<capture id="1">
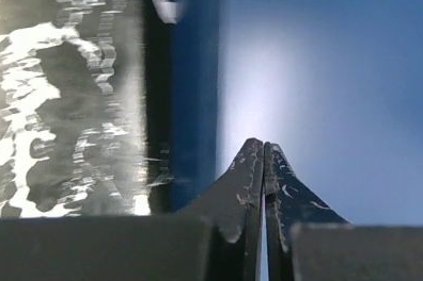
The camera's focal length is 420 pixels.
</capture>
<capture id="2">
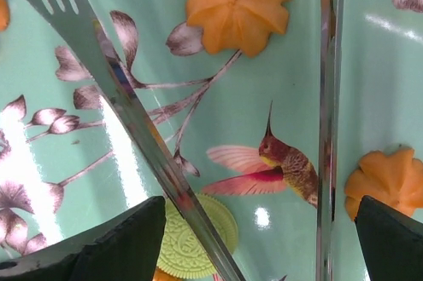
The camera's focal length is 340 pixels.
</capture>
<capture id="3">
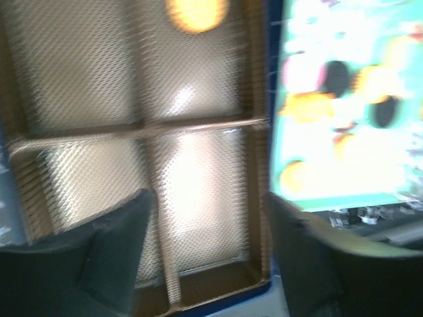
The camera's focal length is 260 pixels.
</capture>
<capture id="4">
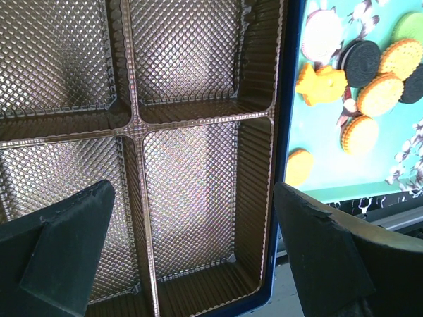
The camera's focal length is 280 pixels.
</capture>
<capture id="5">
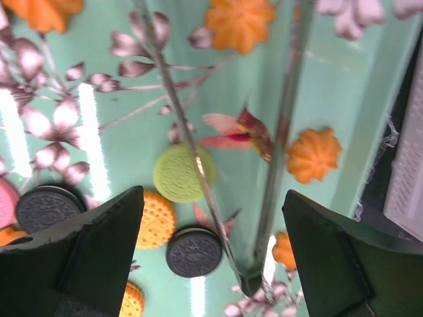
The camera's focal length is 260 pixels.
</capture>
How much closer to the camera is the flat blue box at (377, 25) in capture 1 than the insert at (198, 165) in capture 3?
6.1 cm.

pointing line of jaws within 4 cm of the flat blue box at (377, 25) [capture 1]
Nope.

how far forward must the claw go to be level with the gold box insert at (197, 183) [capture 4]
5.7 cm.

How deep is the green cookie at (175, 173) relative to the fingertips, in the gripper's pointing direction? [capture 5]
3.1 cm.

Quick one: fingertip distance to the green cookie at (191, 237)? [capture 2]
3.8 cm.

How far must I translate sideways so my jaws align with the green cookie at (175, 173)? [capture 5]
Left 2.5 cm.

